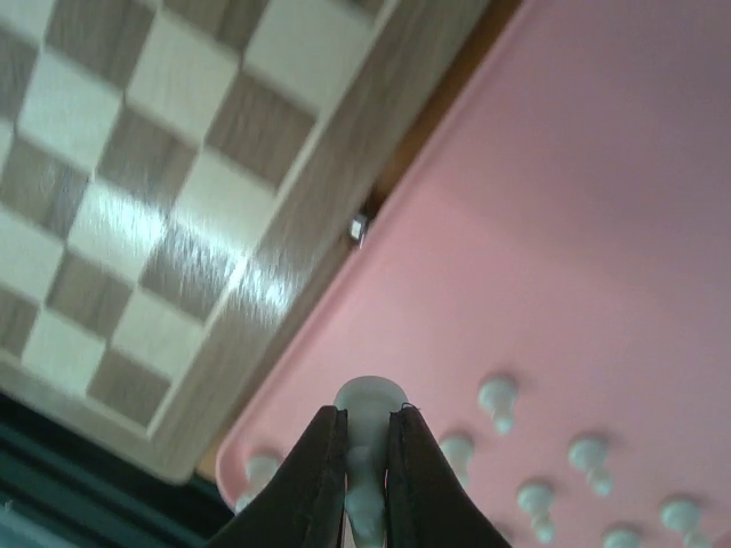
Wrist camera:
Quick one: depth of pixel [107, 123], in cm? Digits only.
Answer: 15.1
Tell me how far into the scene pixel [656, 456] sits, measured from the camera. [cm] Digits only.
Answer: 19.5
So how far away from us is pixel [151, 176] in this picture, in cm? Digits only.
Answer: 15.6
